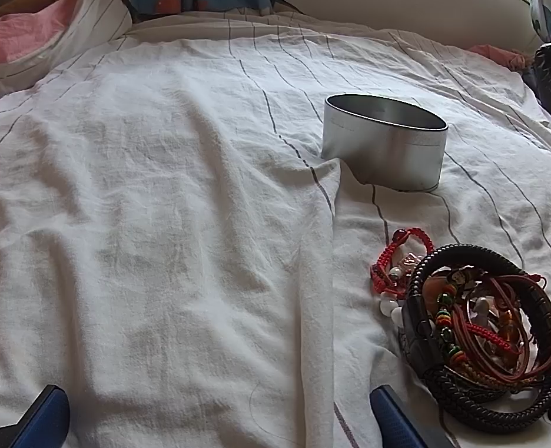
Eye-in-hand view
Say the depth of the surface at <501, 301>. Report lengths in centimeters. Close to 14 centimeters.
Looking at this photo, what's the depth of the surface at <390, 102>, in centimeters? The surface at <390, 102> sits about 30 centimeters away.
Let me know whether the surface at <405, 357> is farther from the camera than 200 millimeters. No
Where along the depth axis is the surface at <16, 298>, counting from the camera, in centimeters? 12 centimeters, roughly.
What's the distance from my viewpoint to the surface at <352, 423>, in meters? About 0.09 meters from the camera.
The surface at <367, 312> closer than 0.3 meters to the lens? Yes
